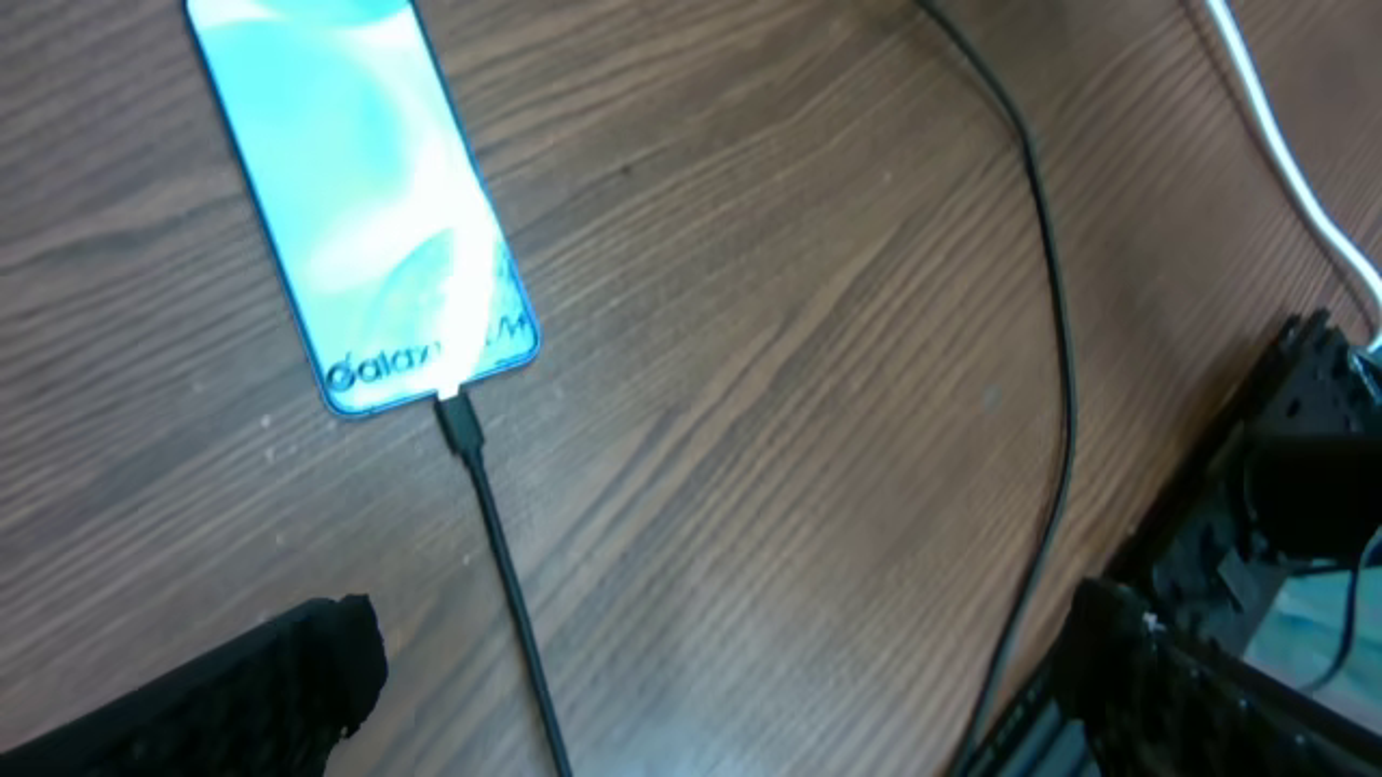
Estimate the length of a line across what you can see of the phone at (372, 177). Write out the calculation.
Actual size ≈ 7.3 cm
Opposite edges: (262, 217), (465, 144)
Apparent size = √((465 − 262)² + (217 − 144)²) = 216 px
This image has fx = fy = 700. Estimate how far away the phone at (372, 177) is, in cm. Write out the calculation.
Distance from the camera = focal length × actual size / apparent size = 700 × 7.3 / 216 = 23.7 cm
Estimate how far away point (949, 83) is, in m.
0.370
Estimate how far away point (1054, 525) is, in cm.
34.2
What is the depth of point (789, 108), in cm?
32.9
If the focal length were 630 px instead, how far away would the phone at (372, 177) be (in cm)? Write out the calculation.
Distance from the camera = focal length × actual size / apparent size = 630 × 7.3 / 216 = 21.3 cm
